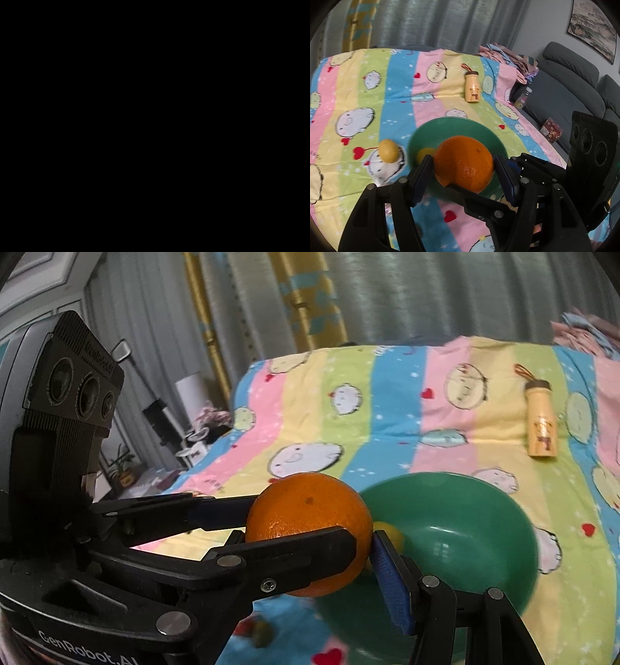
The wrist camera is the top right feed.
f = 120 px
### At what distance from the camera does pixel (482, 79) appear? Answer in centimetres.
Roughly 58.3 centimetres.

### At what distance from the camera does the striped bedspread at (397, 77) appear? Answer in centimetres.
Roughly 38.6 centimetres.

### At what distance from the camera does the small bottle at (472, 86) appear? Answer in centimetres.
Roughly 50.2 centimetres.

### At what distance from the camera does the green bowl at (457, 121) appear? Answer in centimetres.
Roughly 30.6 centimetres.

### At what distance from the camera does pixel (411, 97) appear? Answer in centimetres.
Roughly 45.7 centimetres.

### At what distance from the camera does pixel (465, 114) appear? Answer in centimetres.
Roughly 45.3 centimetres.

